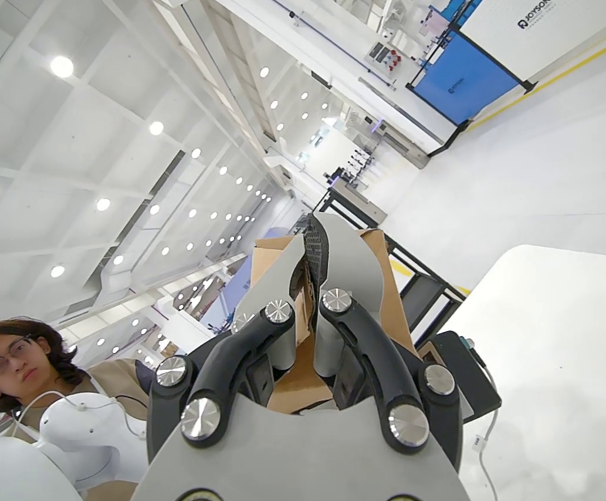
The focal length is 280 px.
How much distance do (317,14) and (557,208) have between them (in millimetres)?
2984

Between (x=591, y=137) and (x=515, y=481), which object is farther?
(x=591, y=137)

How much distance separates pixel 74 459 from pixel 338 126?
6135mm

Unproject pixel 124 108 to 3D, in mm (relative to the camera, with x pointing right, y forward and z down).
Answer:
(-2269, 3428, -1770)

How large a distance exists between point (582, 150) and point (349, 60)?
2.522 meters

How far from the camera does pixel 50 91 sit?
2.679 m

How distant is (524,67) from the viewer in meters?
2.342

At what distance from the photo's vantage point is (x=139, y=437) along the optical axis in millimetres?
461

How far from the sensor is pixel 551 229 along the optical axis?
4.758 feet

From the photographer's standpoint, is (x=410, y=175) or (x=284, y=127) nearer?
(x=410, y=175)

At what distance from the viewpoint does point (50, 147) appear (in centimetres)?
300.4

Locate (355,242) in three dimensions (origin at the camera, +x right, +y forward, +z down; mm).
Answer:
(19, 112, -3)

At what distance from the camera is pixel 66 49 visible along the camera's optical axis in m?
2.546

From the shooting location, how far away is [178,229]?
5959 mm

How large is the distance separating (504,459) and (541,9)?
3134 mm

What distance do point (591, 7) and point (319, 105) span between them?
4.745 m

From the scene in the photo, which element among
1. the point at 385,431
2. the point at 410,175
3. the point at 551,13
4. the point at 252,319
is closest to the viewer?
the point at 385,431

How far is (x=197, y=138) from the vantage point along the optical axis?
4.809 m

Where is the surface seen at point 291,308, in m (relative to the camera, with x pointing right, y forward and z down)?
(-0.005, 0.091, 0.019)

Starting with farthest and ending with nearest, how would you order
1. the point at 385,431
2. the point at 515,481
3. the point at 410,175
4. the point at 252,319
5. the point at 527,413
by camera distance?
the point at 410,175, the point at 527,413, the point at 515,481, the point at 252,319, the point at 385,431

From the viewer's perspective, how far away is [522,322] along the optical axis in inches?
18.67

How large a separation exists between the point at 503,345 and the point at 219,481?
0.582 meters

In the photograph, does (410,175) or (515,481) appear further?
(410,175)
